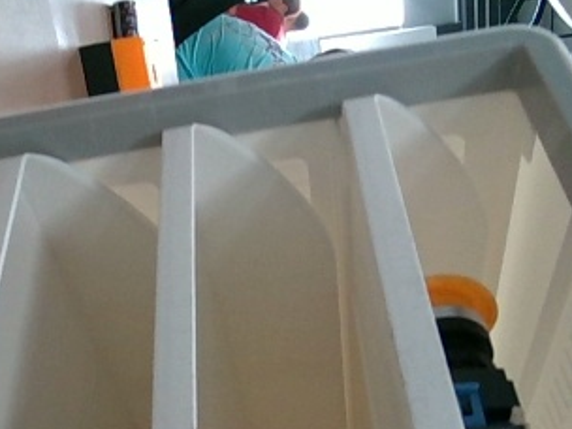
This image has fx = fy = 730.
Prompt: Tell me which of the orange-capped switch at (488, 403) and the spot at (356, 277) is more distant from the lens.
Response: spot at (356, 277)

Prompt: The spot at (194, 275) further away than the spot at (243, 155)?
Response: No.

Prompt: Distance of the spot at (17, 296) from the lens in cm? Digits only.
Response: 24.5

